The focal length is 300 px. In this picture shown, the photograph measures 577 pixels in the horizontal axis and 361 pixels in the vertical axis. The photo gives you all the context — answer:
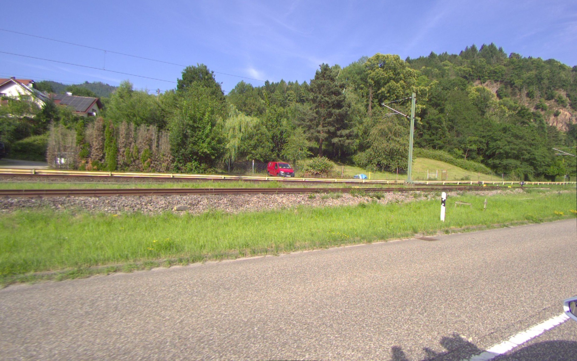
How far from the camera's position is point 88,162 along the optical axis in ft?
73.3

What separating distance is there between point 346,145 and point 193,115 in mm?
35871

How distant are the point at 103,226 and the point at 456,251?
8251 millimetres

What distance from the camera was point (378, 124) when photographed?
54.2 metres

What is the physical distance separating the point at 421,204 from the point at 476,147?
78.8 metres

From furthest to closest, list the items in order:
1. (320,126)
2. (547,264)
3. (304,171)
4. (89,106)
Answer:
(89,106) > (320,126) > (304,171) > (547,264)

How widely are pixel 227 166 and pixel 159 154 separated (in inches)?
640

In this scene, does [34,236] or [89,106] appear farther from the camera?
[89,106]

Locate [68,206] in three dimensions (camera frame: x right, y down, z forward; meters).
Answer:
(-6.03, 0.63, 8.01)

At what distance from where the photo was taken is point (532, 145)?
6883 cm

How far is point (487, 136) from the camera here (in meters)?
77.2

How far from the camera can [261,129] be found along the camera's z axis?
3911cm

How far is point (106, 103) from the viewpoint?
39.1 m

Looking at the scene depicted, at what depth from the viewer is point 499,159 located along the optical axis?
70823 millimetres

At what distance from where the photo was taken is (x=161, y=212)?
8.85 m

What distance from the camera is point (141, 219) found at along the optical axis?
833 cm

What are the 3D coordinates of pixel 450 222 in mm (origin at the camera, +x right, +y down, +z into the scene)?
(5477, 1320, 10159)

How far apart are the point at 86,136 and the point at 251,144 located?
19.5 metres

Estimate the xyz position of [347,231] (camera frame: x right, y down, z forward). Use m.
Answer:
(1.50, 1.22, 7.75)

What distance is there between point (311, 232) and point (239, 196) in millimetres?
4581

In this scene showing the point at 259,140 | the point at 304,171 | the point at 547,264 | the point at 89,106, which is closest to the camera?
the point at 547,264

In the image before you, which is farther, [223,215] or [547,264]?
[223,215]

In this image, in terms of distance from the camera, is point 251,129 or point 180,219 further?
point 251,129
